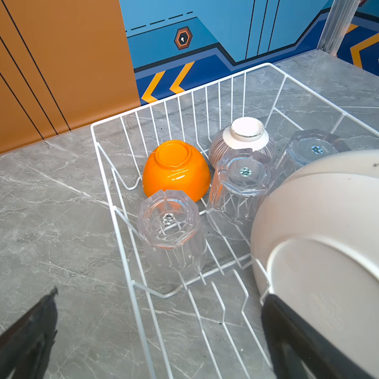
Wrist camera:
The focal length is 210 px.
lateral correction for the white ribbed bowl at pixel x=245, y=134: Right by 5.4 inches
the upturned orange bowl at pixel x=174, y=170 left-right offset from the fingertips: Right by 1.0 inches
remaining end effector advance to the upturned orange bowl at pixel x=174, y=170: 9.0 inches
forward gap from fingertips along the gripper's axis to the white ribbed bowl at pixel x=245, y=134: 10.4 inches
